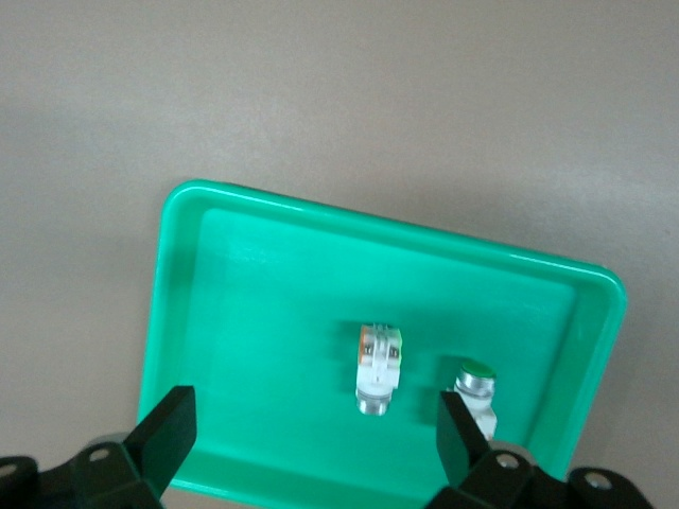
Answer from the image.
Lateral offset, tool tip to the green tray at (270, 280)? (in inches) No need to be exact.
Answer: 2in to the left
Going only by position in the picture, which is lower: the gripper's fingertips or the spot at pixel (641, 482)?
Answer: the spot at pixel (641, 482)
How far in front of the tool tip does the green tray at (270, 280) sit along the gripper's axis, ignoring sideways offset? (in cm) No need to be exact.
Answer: around 16cm
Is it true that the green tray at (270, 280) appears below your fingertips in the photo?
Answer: no
